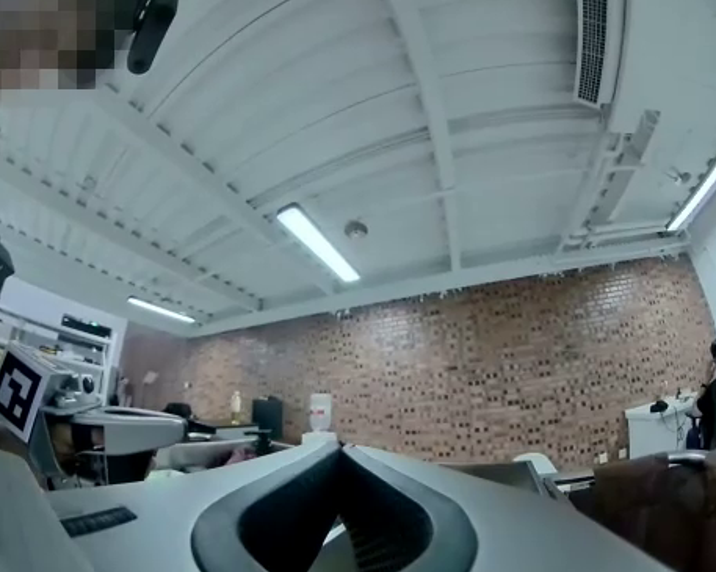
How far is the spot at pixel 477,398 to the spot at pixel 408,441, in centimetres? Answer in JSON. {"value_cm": 101.6}
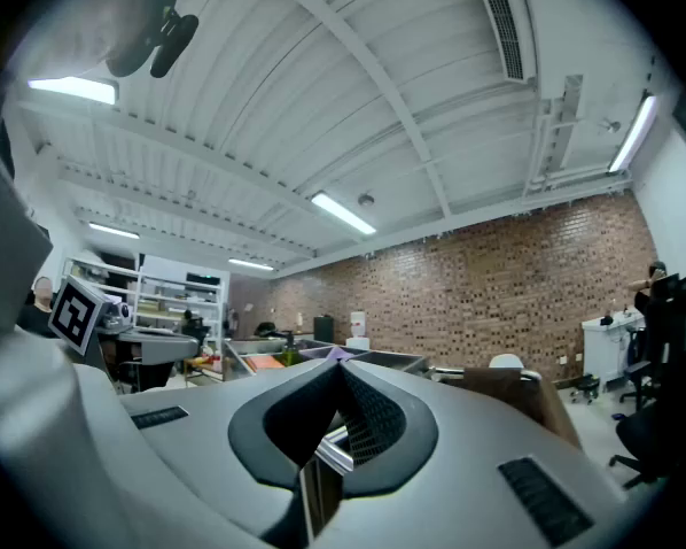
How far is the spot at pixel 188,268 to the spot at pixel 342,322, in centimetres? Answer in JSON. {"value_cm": 529.2}
